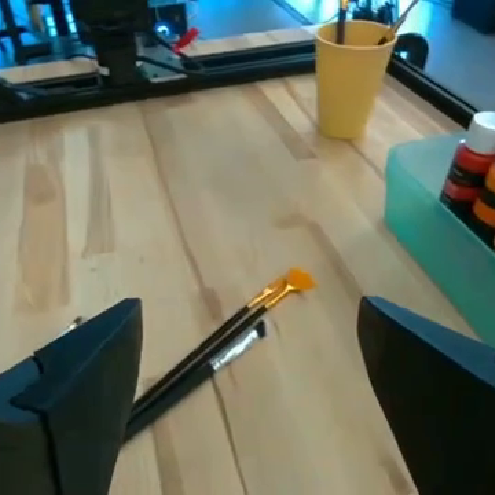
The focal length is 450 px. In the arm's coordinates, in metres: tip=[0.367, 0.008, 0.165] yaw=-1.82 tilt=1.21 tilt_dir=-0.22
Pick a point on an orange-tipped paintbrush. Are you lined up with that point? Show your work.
Orange-tipped paintbrush: pixel (222, 344)
Where the gripper would land if it went straight down: below the picture
Gap right in the picture ≈ -0.024 m
Gap up in the picture ≈ 0.117 m
Picture right, in the arm's axes = (cos(yaw), sin(yaw)) = (cos(-1.82), sin(-1.82)) = (-0.247, -0.969)
Picture up, in the arm's axes = (-sin(yaw), cos(yaw)) = (0.969, -0.247)
Move = gap right * picture right + gap up * picture up = -0.024 * (-0.247, -0.969) + 0.117 * (0.969, -0.247) = (0.119, -0.006) m
Target = tip + move = (0.367, 0.008) + (0.119, -0.006) = (0.486, 0.002) m
Length of the move = sqrt(0.119^2 + (-0.006)^2) = 0.119 m
Lined up (within 0.02 m)? 0.119 >= 0.02, so no
